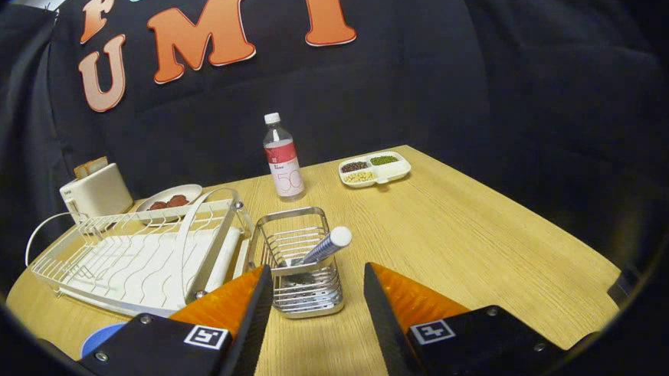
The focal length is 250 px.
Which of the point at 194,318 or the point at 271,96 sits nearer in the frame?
the point at 194,318

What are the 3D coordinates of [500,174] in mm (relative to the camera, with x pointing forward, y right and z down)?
(837, 657, -45)

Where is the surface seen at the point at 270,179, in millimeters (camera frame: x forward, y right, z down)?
(619, -160, -23)

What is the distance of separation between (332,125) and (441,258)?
1.765ft

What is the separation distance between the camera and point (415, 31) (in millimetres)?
596

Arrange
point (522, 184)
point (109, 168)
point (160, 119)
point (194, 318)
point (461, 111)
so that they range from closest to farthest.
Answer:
point (194, 318) < point (109, 168) < point (160, 119) < point (461, 111) < point (522, 184)

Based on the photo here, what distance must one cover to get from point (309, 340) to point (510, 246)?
0.266 meters

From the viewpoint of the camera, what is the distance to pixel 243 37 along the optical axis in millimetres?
546

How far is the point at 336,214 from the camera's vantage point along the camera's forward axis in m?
0.412

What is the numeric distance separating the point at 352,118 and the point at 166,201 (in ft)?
1.919

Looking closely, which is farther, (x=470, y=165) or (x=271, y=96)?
(x=470, y=165)

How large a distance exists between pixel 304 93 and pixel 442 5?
0.601 meters

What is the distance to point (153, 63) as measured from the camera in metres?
0.526

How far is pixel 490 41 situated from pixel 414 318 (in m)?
0.942

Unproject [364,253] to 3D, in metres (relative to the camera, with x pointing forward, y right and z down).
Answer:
(0.317, 0.040, 0.098)

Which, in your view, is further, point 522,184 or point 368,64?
point 522,184

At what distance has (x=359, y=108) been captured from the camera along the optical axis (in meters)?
0.686

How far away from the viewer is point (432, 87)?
2.227 ft

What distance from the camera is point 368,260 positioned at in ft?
0.985

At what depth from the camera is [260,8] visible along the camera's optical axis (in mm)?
513

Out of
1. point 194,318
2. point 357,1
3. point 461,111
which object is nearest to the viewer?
point 194,318

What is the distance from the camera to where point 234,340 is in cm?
7.3

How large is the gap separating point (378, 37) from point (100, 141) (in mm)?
1040
